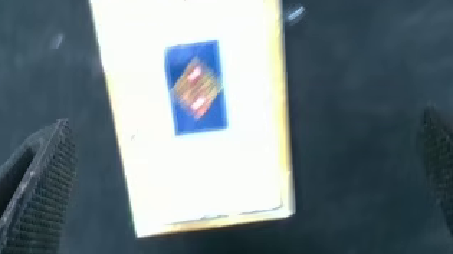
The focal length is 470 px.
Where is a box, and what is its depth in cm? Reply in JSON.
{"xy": [190, 26], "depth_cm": 15.8}
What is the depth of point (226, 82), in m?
0.165
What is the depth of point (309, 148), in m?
0.193
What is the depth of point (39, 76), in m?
0.177
